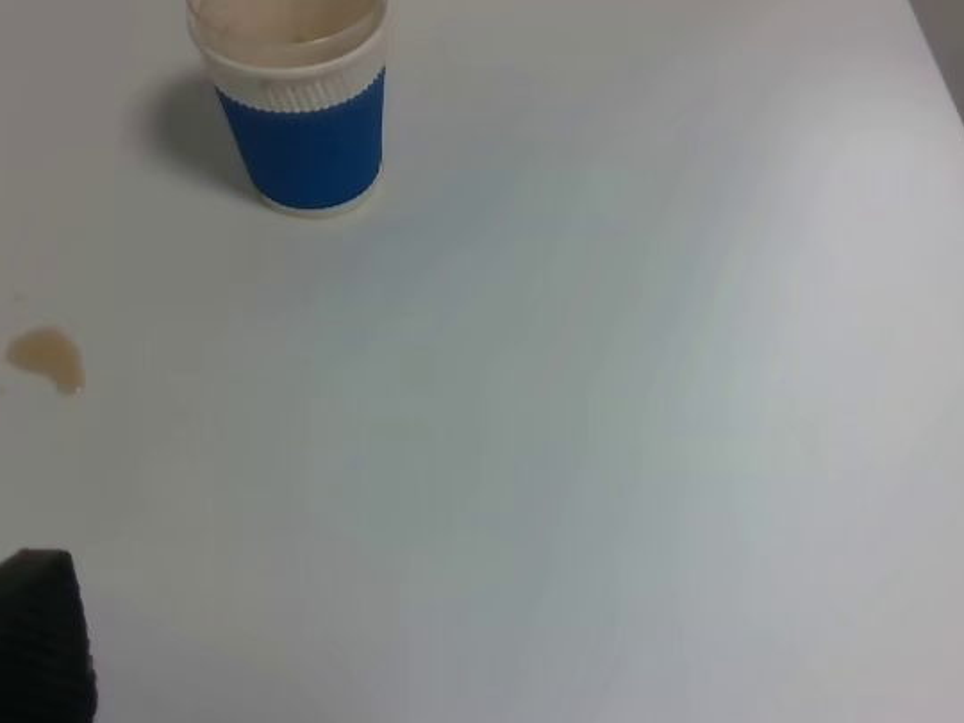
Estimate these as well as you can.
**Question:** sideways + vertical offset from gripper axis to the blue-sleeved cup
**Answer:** 9.4 centimeters left, then 4.2 centimeters up

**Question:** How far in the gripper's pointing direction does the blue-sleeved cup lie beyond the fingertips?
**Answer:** 36.2 centimeters

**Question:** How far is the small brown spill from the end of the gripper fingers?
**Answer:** 34.6 centimeters

